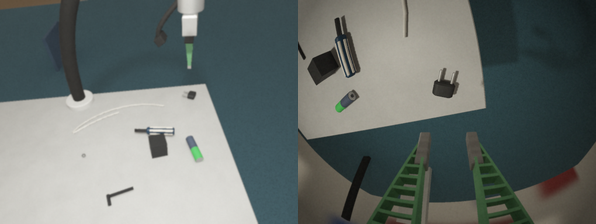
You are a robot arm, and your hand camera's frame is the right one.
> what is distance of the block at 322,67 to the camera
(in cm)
12.8 cm
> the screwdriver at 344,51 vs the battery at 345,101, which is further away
The battery
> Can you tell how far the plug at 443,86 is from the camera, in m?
0.180 m
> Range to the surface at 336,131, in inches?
11.0 in
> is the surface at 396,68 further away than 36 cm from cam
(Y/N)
N
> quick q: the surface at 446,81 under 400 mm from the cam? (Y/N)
Y
